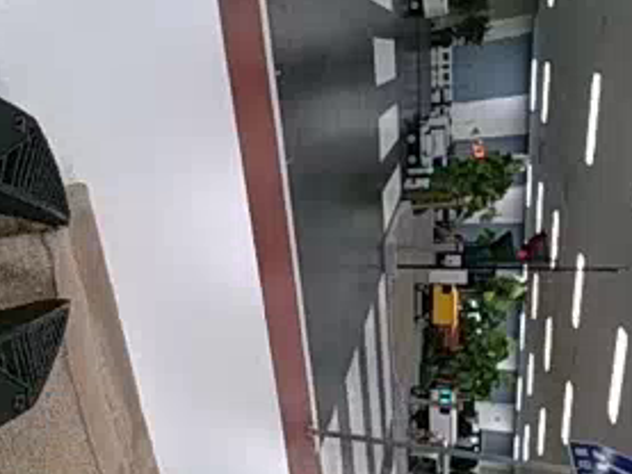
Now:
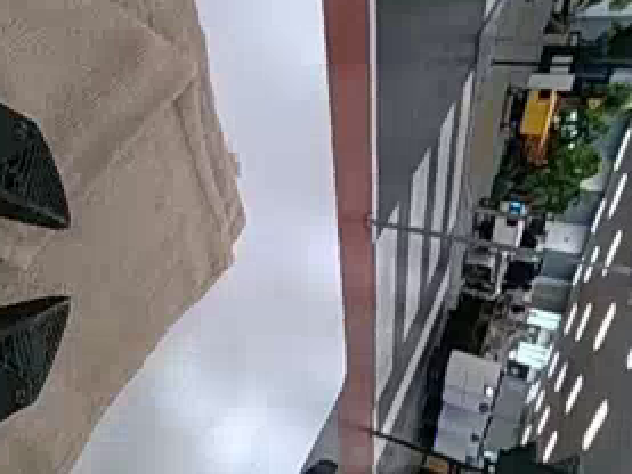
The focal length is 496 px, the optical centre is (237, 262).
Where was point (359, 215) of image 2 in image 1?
[301, 425]
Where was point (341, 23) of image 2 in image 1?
[265, 251]
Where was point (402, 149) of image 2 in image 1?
[333, 349]
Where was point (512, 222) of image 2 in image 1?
[445, 410]
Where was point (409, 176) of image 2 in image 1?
[342, 379]
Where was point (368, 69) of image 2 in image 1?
[293, 286]
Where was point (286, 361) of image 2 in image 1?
out of view
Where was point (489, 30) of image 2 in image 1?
[390, 240]
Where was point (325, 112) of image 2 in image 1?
[279, 445]
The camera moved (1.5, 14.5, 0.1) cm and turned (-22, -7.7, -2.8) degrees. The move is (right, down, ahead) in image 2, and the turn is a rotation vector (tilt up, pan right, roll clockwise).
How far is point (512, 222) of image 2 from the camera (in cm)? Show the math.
Match in image 1: (445, 410)
Lens distortion: small
Corrected for the turn = (445, 410) rotated by (22, 7.7, 2.8) degrees = (515, 230)
Parallax in y = 230 - 222 = 8 px, too small to triangulate
Depth: about 693.4 cm
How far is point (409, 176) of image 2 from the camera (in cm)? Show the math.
Match in image 1: (342, 379)
Lens distortion: small
Corrected for the turn = (342, 379) rotated by (22, 7.7, 2.8) degrees = (411, 193)
Parallax in y = 193 - 176 = 17 px
Pixels from centre = 193 - 262 = -69 px
Depth = (focal length * move down - pixels from centre * move ahead) / parallax = (496 * 14.5 - (-69) * 0.1) / 17 = (7192 - (-6.9)) / 17 = 7198.9 / 17 = 423.5 cm
